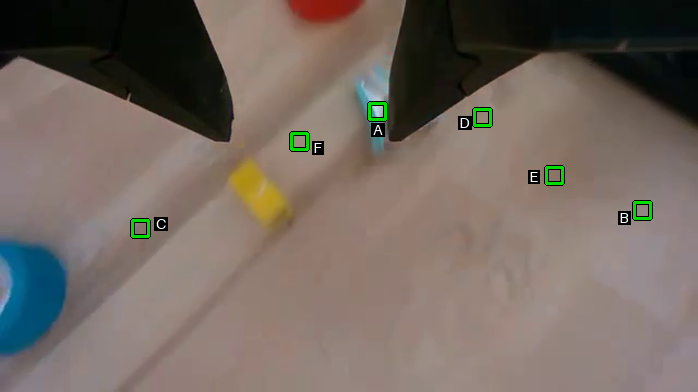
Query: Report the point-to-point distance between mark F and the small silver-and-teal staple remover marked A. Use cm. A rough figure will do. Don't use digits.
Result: Five centimetres.
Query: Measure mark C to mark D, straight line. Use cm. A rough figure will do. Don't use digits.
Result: Twenty-two centimetres.
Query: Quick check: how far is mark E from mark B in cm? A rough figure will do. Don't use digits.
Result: Five centimetres.
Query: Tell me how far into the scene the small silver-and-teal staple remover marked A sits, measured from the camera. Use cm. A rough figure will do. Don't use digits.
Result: Twenty-one centimetres.
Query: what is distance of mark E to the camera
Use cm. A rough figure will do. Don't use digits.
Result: Twenty-one centimetres.
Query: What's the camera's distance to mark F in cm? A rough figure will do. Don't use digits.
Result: Twenty-two centimetres.
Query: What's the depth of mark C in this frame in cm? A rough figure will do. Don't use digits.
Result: Twenty-one centimetres.
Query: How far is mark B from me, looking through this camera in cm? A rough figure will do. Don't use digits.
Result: Twenty centimetres.
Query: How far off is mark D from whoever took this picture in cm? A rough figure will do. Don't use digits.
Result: Twenty-two centimetres.
